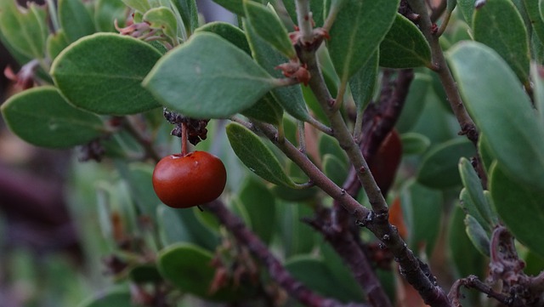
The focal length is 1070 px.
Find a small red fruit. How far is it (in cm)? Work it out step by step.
Location: (189, 179)
Opposite edges: (153, 184), (226, 173)
Span in the image = sqrt((226 - 153)^2 + (184 - 173)^2) = 74 px
Physical span ≈ 1.1 cm
Distance = focal length * physical span / span in the image = 1070 * 1.1 / 74 = 15.9 cm
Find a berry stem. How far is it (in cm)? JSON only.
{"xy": [184, 139], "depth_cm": 15.6}
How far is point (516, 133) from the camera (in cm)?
12.2
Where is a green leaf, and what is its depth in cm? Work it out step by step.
Location: (208, 78)
Opposite edges: (147, 76), (274, 82)
Span in the image = sqrt((274 - 147)^2 + (82 - 76)^2) = 127 px
Physical span ≈ 1.6 cm
Distance = focal length * physical span / span in the image = 1070 * 1.6 / 127 = 13.5 cm
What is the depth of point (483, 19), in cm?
14.7
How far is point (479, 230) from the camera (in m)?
0.168
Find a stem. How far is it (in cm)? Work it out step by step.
Location: (343, 134)
Opposite edges: (303, 51), (382, 213)
Span in the image = sqrt((382 - 303)^2 + (213 - 51)^2) = 180 px
Physical span ≈ 2.4 cm
Distance = focal length * physical span / span in the image = 1070 * 2.4 / 180 = 14.3 cm
